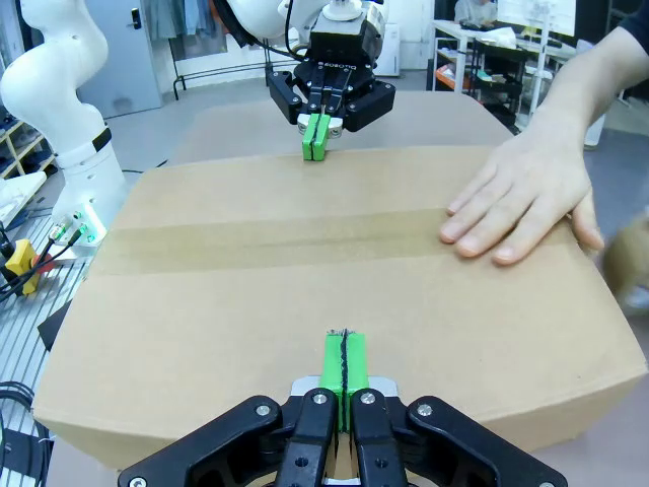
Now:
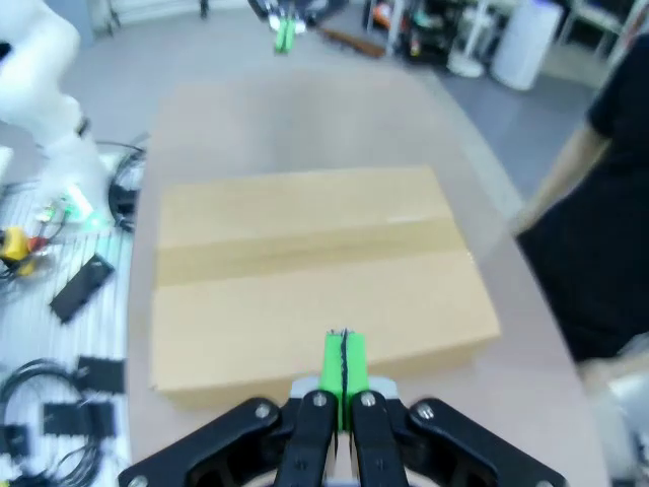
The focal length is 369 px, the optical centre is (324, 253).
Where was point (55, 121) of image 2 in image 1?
[67, 123]
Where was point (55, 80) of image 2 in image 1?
[73, 82]
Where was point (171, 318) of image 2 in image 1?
[83, 318]
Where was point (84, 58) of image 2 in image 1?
[150, 117]
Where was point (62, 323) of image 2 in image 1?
[46, 349]
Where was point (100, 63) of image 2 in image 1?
[165, 123]
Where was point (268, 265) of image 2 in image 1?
[245, 254]
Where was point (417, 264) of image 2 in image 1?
[502, 260]
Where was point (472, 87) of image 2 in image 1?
hidden
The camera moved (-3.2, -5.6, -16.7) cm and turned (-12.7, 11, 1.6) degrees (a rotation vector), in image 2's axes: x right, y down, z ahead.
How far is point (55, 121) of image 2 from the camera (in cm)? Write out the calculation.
Same point in image 1: (67, 123)
Lens distortion: too large to triangulate
Depth ~ 49.3 cm
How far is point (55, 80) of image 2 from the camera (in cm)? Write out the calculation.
Same point in image 1: (73, 82)
Lens distortion: too large to triangulate
Depth ~ 45.3 cm
